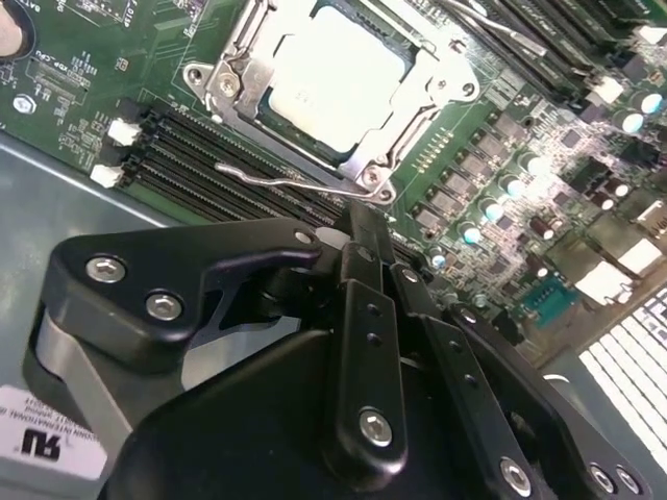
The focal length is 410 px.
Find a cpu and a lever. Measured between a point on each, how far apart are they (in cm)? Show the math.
Cpu: at (331, 78), depth: about 15.8 cm
Lever: at (256, 180), depth: about 18.5 cm
Gap in the image plane: about 4.9 cm
Depth gap = 18.5 - 15.8 = 2.7 cm
Total distance = sqrt(gap in the image plane^2 + depth gap^2) = sqrt(4.9^2 + 2.7^2) = 5.6 cm
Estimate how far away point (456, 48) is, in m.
0.161
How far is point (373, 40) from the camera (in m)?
0.152
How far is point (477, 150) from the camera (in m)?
0.180
